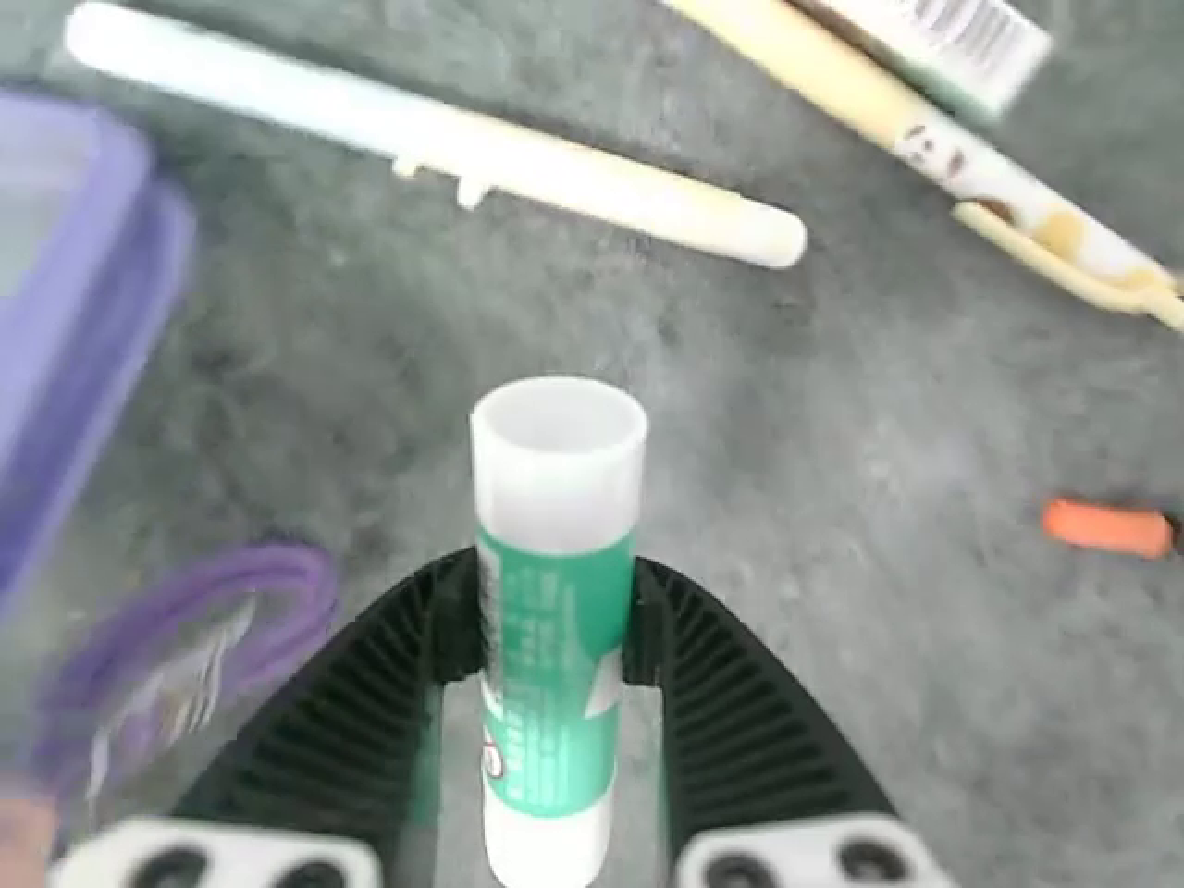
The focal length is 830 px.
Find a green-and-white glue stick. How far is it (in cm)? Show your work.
Position in the image: (550, 574)
Edges: (483, 631), (624, 631)
Apparent span = 624 − 483 = 141 px
True span ≈ 2.0 cm
Depth = focal length × true span / apparent span = 830 × 2.0 / 141 = 11.8 cm
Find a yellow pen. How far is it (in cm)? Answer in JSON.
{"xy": [925, 158], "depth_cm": 16.2}
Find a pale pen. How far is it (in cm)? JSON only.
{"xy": [424, 139], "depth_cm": 15.9}
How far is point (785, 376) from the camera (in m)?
0.187
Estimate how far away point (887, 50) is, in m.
0.148
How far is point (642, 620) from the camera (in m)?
0.122
